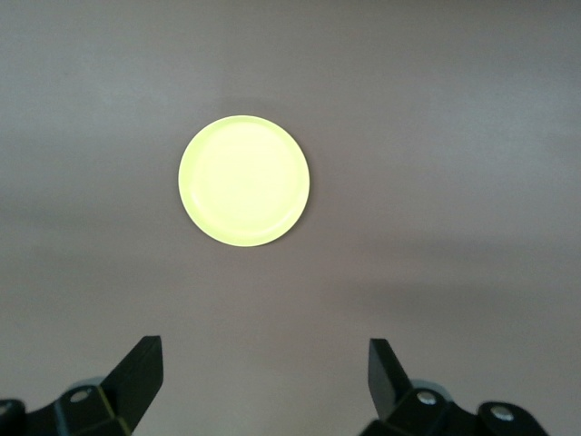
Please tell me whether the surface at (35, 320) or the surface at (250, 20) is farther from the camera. surface at (35, 320)
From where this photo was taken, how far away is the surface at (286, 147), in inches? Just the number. 19.6
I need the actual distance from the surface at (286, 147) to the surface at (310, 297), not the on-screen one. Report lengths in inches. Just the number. 9.1
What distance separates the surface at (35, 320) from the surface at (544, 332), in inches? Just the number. 31.9
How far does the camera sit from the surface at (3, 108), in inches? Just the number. 19.8
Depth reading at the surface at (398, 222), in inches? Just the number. 20.5
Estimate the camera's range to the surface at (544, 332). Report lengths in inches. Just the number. 21.5
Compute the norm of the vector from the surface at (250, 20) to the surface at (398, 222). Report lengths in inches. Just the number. 13.9
